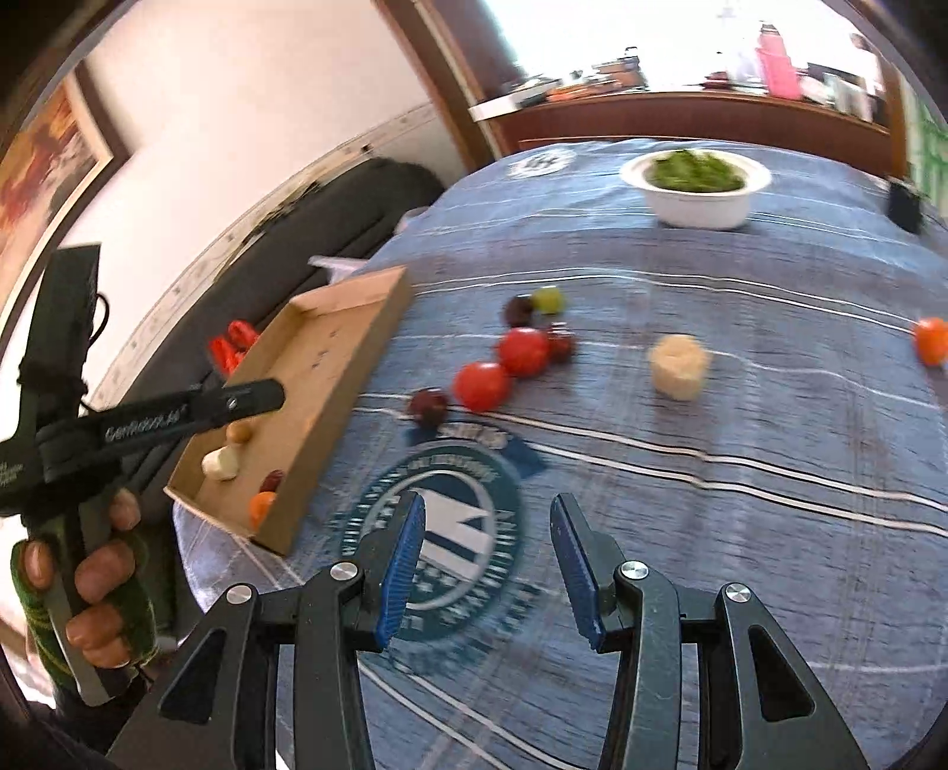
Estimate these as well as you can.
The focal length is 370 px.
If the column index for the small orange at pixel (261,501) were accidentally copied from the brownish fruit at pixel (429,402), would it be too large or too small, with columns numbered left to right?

too large

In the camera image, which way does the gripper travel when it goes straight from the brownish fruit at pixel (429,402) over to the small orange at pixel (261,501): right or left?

left

